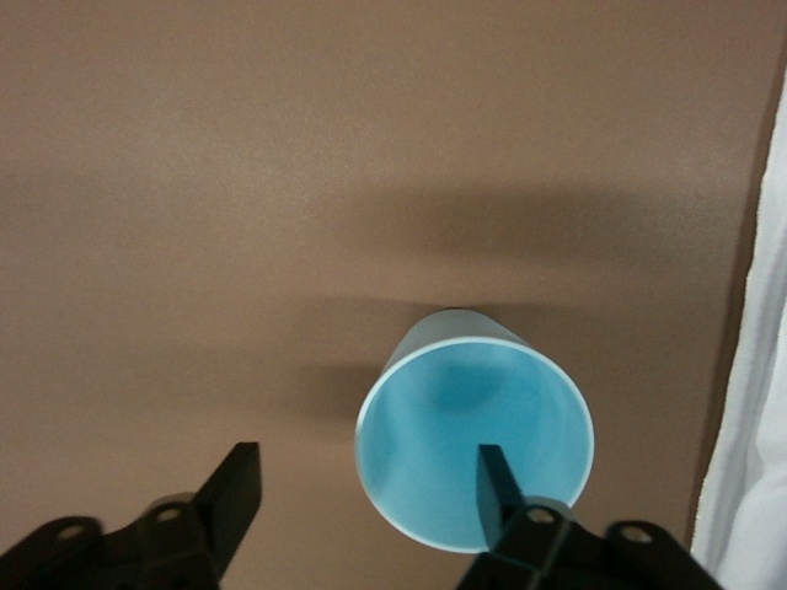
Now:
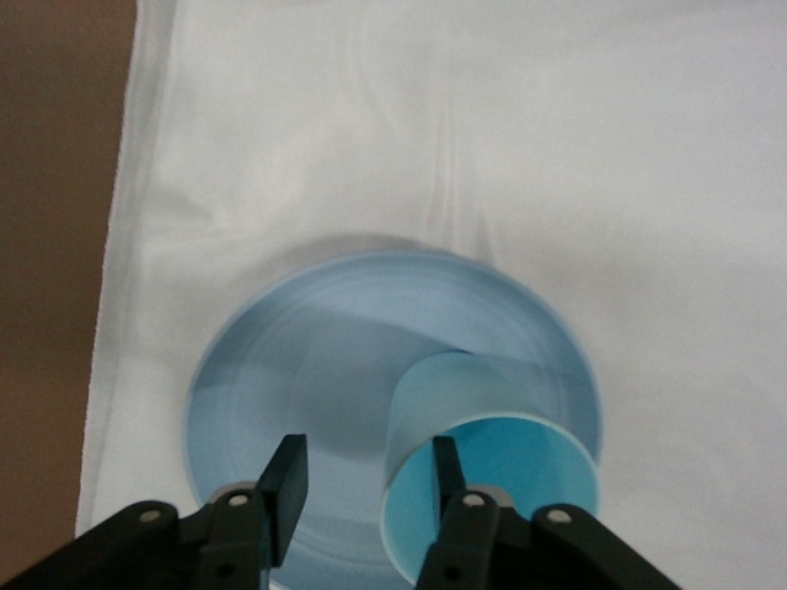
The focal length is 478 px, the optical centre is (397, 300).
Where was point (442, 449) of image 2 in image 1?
on the gripper
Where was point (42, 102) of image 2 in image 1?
[653, 395]
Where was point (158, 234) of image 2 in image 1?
[750, 478]
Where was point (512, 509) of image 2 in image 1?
on the gripper
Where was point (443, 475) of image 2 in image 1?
on the gripper
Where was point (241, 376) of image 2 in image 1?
out of view
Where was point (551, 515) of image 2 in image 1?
on the gripper
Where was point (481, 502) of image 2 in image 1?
on the gripper
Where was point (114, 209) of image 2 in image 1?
[711, 465]
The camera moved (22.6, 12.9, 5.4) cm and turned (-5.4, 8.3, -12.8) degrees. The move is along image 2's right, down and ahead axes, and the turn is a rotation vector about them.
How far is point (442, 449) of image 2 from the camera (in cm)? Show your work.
Match in image 1: it moves with the camera, so can't triangulate
Depth ≈ 14.8 cm
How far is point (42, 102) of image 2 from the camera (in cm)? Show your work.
Match in image 1: (653, 395)
Lens distortion: small
Without the rotation = (653, 395) rotated by (5.4, -8.3, 12.8) degrees = (547, 388)
Parallax in x = 547 - 42 = 505 px
Pixels from centre = 547 - 397 = 150 px
Depth = (focal length · move right - pixels from centre · move ahead) / parallax = (478 · 22.6 - 150 · 5.4) / 505 = (10802.8 - 810) / 505 = 9992.8 / 505 = 19.8 cm
